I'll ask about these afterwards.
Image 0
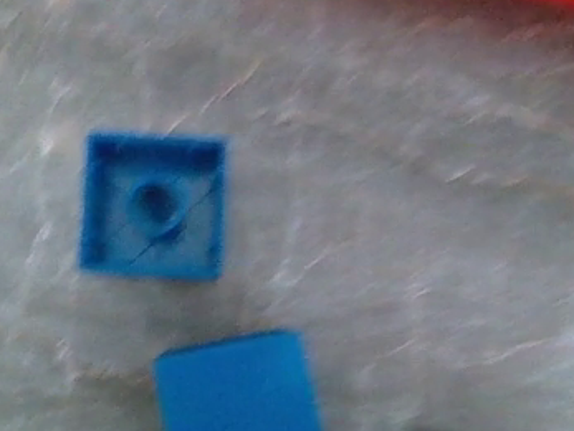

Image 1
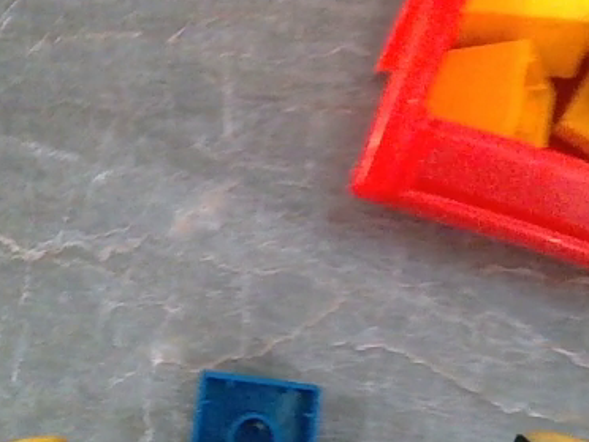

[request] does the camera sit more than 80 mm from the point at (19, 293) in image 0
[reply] Yes.
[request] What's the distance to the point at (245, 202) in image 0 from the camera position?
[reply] 172 mm.
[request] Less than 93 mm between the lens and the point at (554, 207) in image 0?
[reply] No.
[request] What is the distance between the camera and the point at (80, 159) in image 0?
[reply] 168 mm.
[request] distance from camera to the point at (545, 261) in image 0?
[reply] 180 mm.
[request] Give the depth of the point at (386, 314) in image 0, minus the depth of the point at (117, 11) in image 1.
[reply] -36 mm.
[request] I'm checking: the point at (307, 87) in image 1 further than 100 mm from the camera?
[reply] Yes.
